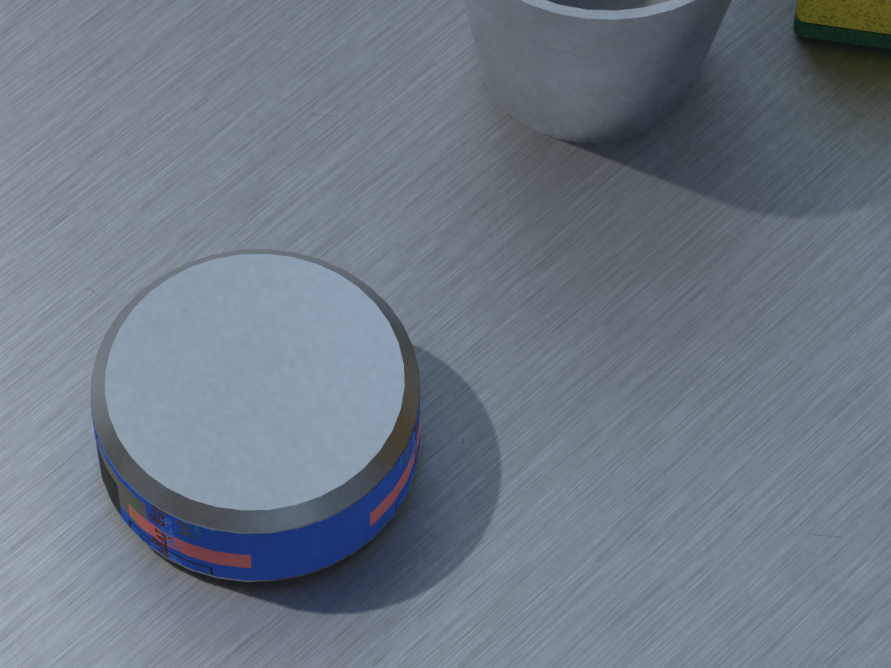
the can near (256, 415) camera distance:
87.8 centimeters
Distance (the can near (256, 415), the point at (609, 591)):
10.3 centimeters
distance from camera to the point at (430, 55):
98.2 centimeters
